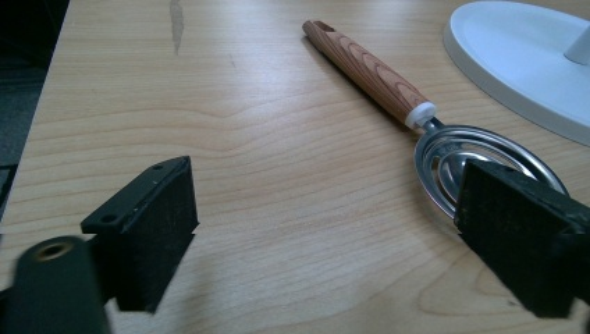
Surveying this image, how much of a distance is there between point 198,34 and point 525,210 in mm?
218

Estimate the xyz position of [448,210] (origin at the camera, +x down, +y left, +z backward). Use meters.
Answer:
(0.019, -0.066, -0.130)

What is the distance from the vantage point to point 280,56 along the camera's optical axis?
21.0 centimetres

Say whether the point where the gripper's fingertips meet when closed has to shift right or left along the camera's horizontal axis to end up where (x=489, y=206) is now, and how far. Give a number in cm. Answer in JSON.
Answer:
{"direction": "right", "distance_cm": 4.5}

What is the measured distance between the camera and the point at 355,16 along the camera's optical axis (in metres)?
0.269

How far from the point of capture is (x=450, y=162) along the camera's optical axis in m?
0.148

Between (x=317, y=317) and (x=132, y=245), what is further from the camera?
(x=317, y=317)

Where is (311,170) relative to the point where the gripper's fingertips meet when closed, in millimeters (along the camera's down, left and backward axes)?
(0, 2, -37)

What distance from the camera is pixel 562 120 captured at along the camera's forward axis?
7.49 inches

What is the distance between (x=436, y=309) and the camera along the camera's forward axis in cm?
11.4

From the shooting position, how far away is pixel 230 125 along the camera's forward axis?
0.529 feet

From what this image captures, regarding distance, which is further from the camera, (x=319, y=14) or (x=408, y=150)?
(x=319, y=14)

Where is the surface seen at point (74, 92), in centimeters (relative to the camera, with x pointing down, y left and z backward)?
(-4.1, 12.0, -16.3)

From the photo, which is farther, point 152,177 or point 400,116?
point 400,116

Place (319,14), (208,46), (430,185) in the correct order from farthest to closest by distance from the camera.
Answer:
(319,14), (208,46), (430,185)

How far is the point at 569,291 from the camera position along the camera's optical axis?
0.064 meters

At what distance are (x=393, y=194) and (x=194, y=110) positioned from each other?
114 millimetres

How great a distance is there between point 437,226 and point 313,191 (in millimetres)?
59

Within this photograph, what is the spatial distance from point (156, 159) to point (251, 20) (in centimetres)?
15.2

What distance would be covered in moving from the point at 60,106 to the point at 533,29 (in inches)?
14.68

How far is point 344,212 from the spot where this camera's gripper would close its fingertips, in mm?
33

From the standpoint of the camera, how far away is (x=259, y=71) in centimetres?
19.6

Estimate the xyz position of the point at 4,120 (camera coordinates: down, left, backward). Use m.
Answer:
(-0.134, 0.829, -0.857)

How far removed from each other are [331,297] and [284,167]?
63 mm

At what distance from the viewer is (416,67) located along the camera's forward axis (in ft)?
0.741

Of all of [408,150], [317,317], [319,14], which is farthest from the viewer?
[319,14]

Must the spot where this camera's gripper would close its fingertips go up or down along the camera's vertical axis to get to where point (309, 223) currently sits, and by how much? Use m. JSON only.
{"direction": "down", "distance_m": 0.022}
